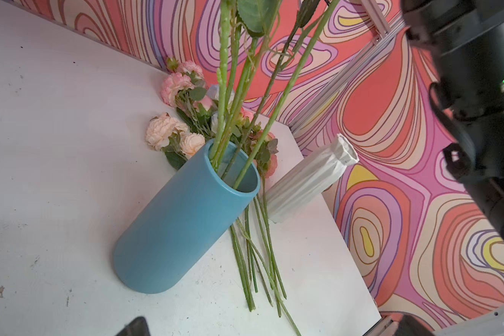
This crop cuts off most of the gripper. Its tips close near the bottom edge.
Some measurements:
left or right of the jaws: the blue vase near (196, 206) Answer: Compared with the jaws, the blue vase near (196, 206) is off to the left.
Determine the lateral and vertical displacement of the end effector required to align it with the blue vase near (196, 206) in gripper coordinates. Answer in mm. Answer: The sideways and vertical offset from the gripper's axis to the blue vase near (196, 206) is 74 millimeters to the left and 39 millimeters down.
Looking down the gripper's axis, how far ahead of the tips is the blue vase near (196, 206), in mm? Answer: The gripper's remaining advance to be level with the blue vase near (196, 206) is 151 millimeters.
